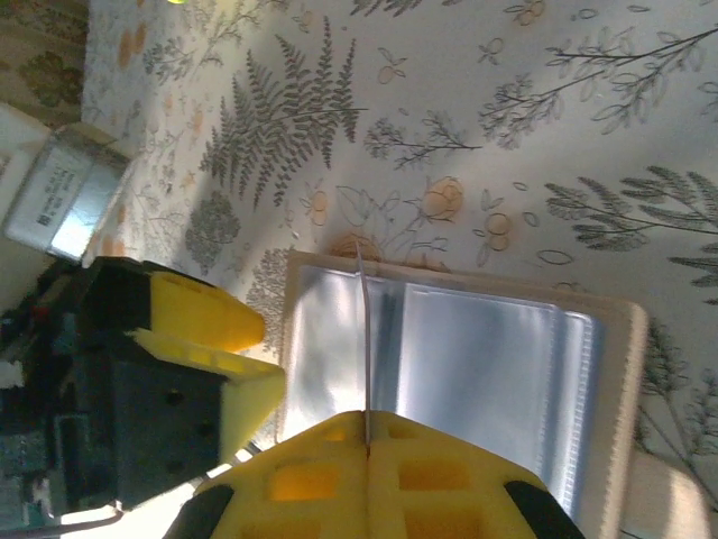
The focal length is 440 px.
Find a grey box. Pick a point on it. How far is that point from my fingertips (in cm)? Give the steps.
Where the fingertips would meet: at (367, 436), depth ≈ 9.3 cm
Grey box: at (62, 198), depth ≈ 14.1 cm
Ahead = object depth − fingertip depth = 14.1 − 9.3 = 4.8 cm
Right of the fingertips ≈ -9.9 cm
Down from the fingertips ≈ -5.9 cm
Straight-line distance = √(ahead² + right² + down²) = √(4.8² + (-9.9)² + (-5.9)²) = 12.5 cm
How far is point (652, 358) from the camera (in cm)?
12.2
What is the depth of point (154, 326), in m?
0.214
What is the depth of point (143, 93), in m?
0.394
